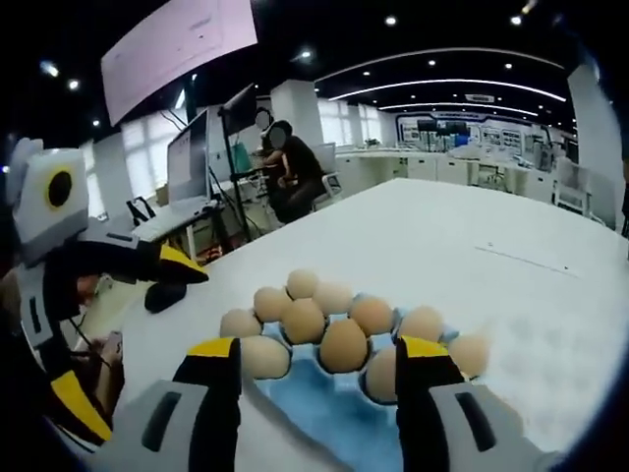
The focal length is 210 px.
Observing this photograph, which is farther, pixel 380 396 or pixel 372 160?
pixel 372 160

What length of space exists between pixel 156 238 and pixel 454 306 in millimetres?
536

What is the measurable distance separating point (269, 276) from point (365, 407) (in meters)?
0.273

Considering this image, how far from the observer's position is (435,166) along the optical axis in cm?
211.3

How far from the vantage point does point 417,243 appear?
1.221ft

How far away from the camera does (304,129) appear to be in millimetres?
3890

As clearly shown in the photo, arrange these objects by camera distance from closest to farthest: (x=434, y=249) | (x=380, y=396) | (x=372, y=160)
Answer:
(x=380, y=396) → (x=434, y=249) → (x=372, y=160)

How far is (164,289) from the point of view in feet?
0.988

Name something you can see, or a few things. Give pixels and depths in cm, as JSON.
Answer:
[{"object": "egg tray", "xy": [324, 418], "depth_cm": 10.8}]

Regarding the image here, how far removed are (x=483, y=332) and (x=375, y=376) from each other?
0.151m

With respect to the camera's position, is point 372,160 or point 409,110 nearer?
point 372,160

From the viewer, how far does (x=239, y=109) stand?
1.284 meters

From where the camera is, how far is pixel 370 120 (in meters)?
5.624

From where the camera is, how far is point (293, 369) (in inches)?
5.88

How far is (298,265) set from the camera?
0.368m

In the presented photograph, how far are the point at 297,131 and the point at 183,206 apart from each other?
3946 mm

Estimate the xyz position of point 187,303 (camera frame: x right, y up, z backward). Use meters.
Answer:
(-0.231, -0.107, -0.303)

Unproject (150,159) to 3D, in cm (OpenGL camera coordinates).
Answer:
(-331.0, 165.2, -286.3)
